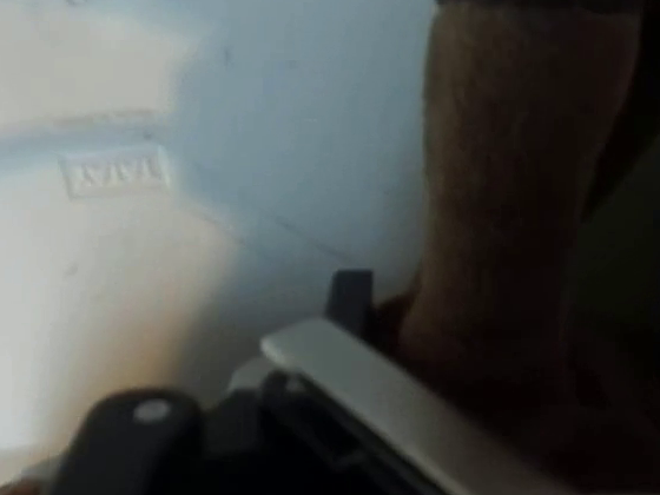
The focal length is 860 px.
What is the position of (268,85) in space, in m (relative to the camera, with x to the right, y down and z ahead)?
(-0.012, -0.031, 0.165)

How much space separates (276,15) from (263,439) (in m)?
0.082

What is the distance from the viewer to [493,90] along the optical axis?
0.358 ft

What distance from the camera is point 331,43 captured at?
0.161m

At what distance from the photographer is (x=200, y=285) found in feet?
0.600

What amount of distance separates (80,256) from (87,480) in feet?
0.304

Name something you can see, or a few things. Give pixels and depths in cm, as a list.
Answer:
- brown plush toy (526, 147): 11.1 cm

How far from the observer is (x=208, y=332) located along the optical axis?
18.7cm

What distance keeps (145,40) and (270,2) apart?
0.025 metres

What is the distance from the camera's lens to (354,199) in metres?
0.172

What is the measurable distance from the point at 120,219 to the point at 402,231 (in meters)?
0.057

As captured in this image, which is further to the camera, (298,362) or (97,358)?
(97,358)

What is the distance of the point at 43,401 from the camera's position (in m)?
0.197

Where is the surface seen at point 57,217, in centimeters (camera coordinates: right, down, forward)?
(-5.4, -0.6, 18.1)

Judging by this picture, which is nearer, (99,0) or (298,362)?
(298,362)

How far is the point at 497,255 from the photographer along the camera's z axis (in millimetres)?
119

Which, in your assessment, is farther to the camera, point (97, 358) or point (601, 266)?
point (97, 358)

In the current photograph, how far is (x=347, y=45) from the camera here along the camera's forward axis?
16.0 centimetres
